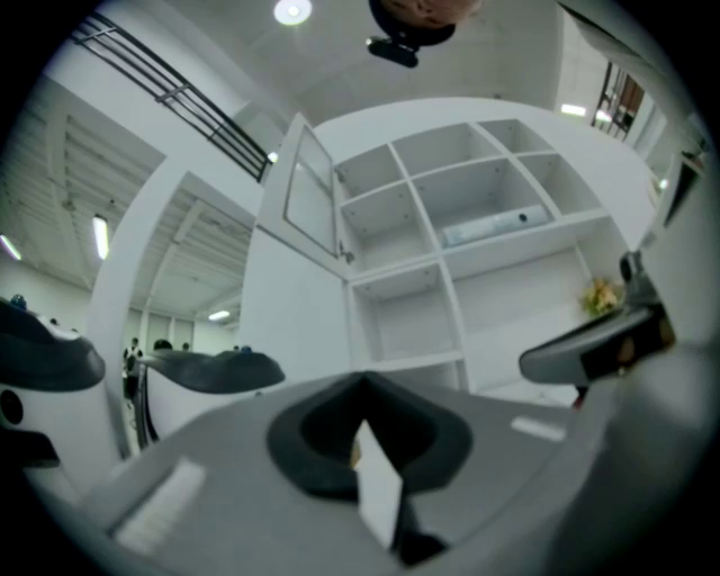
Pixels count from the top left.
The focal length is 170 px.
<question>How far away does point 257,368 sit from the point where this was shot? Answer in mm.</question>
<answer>Maybe 495 mm.</answer>
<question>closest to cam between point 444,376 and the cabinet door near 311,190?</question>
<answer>the cabinet door near 311,190</answer>
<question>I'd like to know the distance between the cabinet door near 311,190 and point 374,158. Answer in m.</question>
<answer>About 0.485 m.</answer>
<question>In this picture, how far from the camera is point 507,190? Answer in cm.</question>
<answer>I'd estimate 48.4 cm.</answer>
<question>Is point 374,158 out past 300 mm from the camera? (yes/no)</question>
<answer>Yes.</answer>
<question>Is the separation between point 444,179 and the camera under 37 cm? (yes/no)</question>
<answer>No.</answer>
